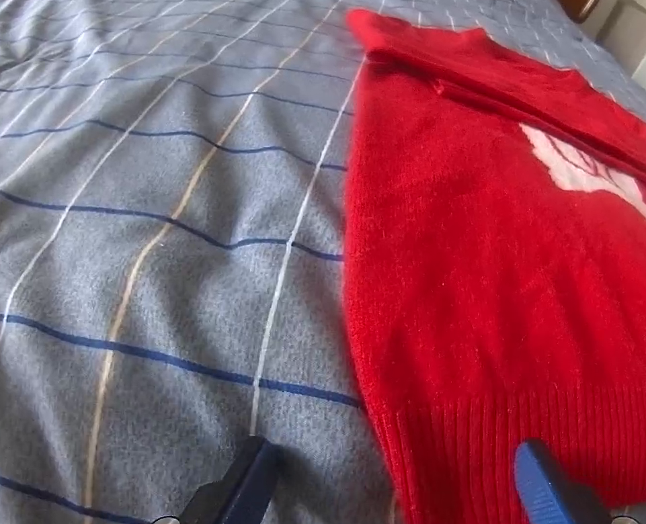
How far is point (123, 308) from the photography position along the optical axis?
0.403ft

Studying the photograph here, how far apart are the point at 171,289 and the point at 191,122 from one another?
0.098 m

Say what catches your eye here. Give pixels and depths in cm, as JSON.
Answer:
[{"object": "blue checked bed", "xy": [98, 293], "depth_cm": 12.4}, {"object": "red knitted sweater", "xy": [535, 293], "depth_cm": 14.0}]

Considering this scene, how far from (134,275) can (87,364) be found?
3.3 centimetres

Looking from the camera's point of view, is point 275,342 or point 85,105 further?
point 85,105

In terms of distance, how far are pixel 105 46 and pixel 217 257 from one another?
24.6 centimetres

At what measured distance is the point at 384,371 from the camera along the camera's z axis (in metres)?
0.116

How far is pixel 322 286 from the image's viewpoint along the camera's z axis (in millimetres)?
137

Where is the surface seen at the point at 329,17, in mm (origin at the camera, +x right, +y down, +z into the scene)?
(-4, -246, 365)

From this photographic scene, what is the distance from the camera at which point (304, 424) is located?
111 millimetres

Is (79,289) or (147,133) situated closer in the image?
(79,289)

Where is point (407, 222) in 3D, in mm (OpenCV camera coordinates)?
(31, -15, 152)

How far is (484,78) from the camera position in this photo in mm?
277

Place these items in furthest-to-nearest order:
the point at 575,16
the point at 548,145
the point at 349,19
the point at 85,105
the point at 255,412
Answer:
the point at 575,16 > the point at 349,19 > the point at 548,145 > the point at 85,105 > the point at 255,412

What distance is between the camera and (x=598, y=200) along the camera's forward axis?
20.1cm

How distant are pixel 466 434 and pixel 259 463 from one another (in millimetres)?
61

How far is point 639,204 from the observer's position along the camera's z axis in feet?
0.748

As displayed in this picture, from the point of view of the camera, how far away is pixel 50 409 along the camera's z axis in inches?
4.00
